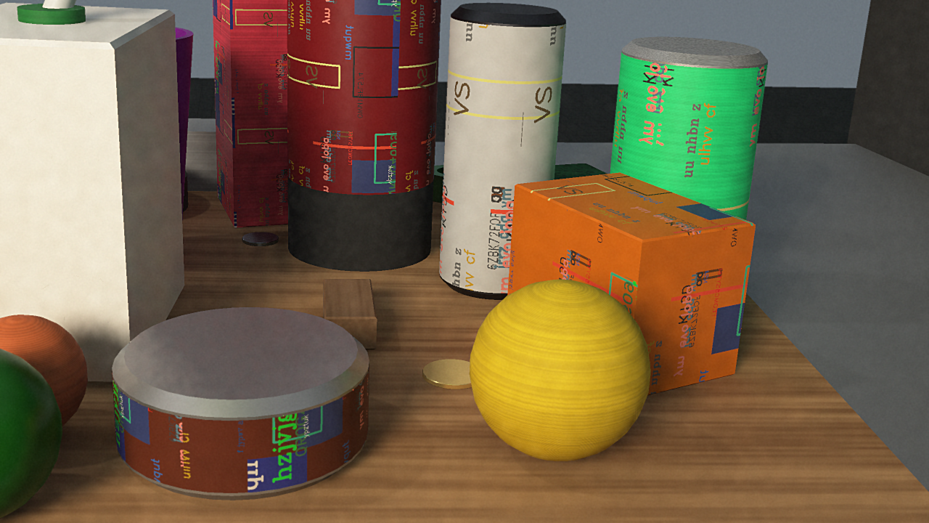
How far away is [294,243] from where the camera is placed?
56.8 cm

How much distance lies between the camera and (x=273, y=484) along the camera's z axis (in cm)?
34.4

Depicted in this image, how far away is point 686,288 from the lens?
1.397 ft

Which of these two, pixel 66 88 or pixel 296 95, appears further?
pixel 296 95

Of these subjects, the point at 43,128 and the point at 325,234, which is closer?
the point at 43,128

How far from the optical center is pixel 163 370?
353 millimetres

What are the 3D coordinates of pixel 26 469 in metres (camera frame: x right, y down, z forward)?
(-0.124, 0.059, 0.312)

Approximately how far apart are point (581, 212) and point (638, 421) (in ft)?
0.280

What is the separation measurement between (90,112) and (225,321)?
0.086 metres

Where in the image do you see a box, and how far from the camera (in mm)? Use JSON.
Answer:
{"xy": [642, 264], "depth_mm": 410}

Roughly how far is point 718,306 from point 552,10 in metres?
0.160

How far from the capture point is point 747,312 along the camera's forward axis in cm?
52.6

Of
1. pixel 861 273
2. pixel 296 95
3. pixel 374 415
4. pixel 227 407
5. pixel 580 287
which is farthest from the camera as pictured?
pixel 861 273

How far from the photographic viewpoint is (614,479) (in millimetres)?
371

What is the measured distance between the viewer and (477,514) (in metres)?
0.346

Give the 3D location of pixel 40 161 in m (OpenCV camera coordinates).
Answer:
(-0.150, -0.035, 0.389)

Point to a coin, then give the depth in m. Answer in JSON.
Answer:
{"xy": [260, 239], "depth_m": 0.589}

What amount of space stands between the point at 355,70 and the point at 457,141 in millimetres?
61

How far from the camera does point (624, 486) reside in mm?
367
